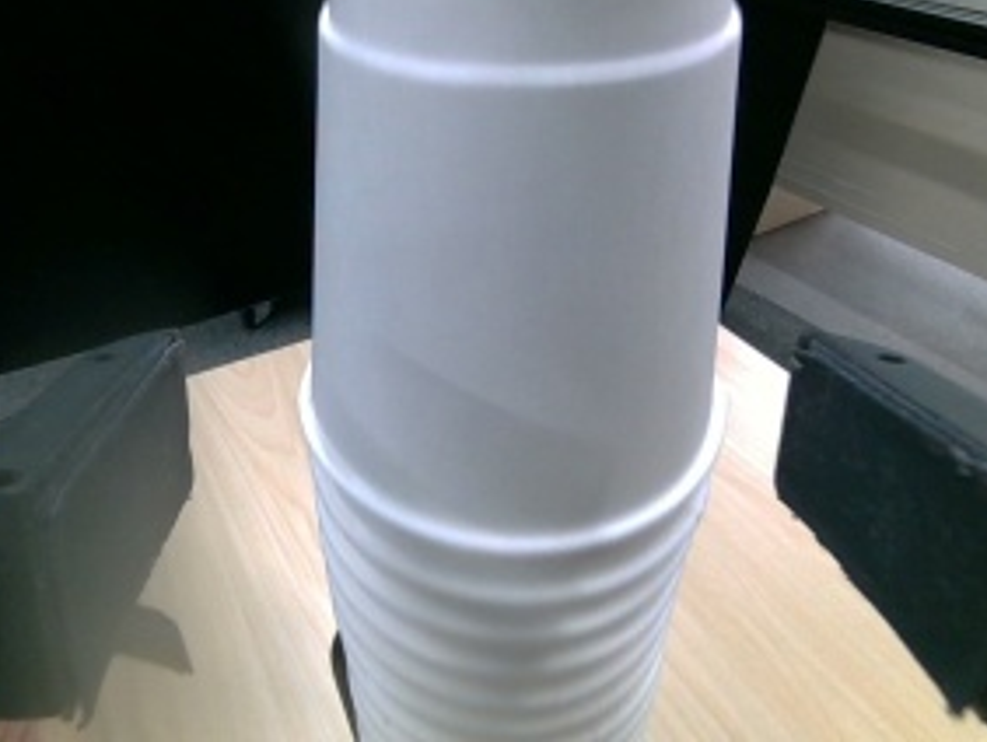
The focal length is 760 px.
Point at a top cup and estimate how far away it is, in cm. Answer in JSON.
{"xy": [523, 218], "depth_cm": 10.4}
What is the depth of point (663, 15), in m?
0.10
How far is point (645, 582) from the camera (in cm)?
14.6
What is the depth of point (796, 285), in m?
1.81
